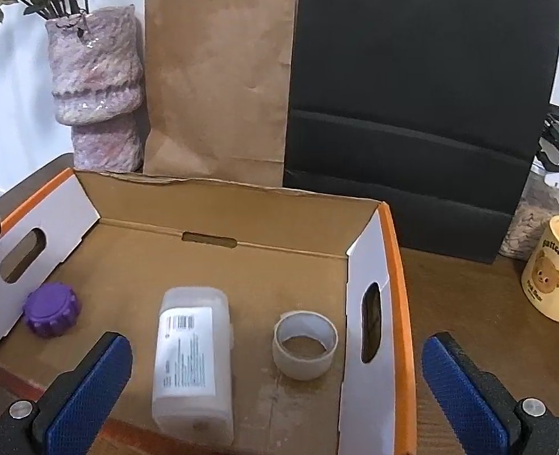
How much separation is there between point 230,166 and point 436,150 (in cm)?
23.1

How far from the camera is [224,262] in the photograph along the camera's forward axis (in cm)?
32.6

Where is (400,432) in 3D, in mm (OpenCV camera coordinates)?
(56, 94, 134)

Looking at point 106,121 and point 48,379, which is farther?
point 106,121

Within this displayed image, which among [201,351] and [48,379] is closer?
[201,351]

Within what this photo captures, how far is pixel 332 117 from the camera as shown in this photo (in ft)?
1.041

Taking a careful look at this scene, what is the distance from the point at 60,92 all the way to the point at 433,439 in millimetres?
519

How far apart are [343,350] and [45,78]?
651mm

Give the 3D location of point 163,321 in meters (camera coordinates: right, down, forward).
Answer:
(-0.065, 0.053, 0.185)

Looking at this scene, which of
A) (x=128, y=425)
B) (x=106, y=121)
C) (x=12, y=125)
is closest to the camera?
(x=128, y=425)

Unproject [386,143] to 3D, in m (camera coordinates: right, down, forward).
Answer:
(0.102, -0.080, 0.316)

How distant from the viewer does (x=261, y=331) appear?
0.262 metres

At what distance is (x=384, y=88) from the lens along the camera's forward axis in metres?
0.290

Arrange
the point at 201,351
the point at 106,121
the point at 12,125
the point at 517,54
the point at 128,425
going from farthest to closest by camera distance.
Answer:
the point at 12,125 → the point at 106,121 → the point at 517,54 → the point at 201,351 → the point at 128,425

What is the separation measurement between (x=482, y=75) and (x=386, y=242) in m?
0.179

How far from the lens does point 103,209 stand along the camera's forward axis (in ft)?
1.165

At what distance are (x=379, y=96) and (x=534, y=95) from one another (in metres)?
0.154

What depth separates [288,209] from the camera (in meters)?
0.318

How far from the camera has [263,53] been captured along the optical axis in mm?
344

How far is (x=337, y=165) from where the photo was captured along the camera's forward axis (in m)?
0.341

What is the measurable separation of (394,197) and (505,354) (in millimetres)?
189

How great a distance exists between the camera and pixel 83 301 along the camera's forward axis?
27.0cm

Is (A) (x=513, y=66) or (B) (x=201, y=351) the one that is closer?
(B) (x=201, y=351)
